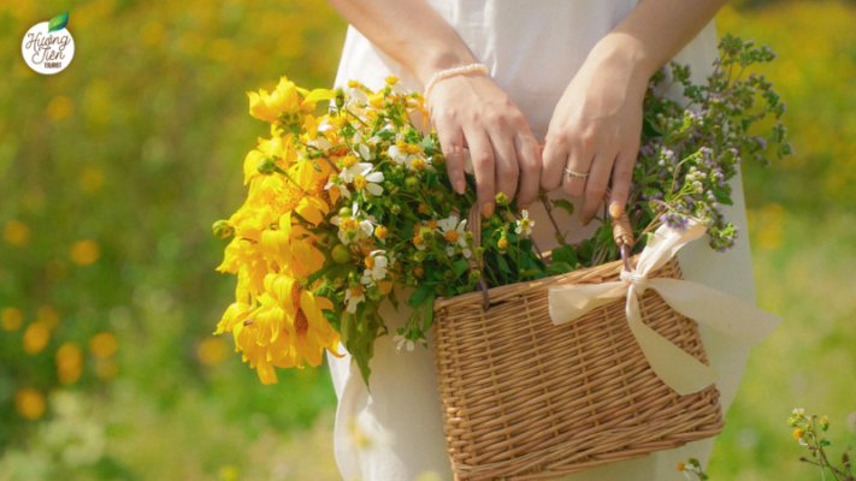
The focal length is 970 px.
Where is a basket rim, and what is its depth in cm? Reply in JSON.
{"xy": [537, 284], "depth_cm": 86.2}
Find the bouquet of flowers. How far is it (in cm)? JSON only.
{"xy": [415, 224], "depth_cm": 87.5}
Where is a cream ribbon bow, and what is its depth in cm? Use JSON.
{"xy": [674, 297], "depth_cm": 88.5}
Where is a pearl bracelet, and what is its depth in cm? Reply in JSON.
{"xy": [453, 75], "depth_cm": 91.9}
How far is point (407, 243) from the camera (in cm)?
87.8
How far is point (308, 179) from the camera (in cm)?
85.9
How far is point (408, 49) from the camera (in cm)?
95.7
